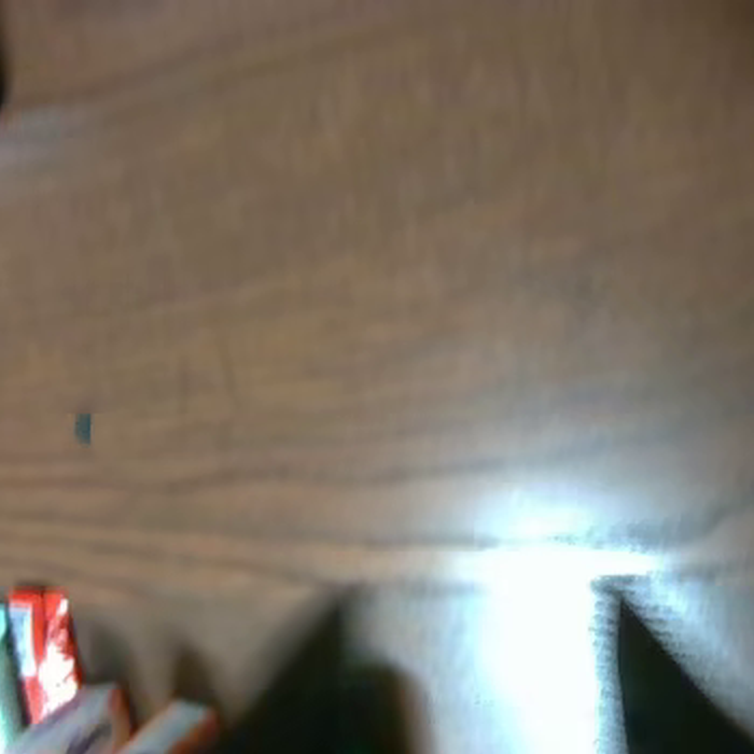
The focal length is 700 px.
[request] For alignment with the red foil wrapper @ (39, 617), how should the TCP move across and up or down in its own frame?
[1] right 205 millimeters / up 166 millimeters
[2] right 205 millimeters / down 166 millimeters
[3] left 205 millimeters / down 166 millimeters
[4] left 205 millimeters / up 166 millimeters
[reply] 3
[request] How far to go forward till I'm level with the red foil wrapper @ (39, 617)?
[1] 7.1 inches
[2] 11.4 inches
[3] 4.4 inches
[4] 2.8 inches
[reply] 1
